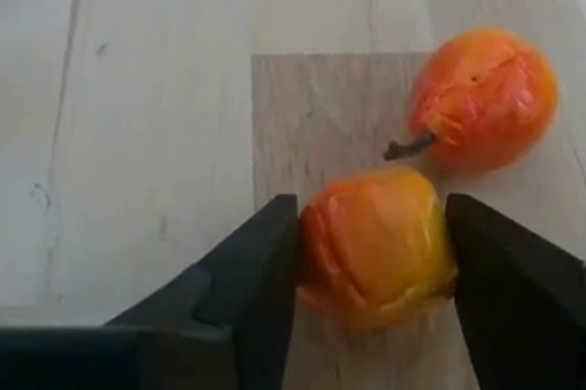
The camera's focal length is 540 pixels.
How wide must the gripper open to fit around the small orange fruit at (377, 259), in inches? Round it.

roughly 1 inch

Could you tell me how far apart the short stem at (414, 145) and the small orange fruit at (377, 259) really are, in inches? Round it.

roughly 1 inch

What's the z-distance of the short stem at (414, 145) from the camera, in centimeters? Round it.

roughly 10 centimeters

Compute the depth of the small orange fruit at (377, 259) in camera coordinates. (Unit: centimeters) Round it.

roughly 9 centimeters

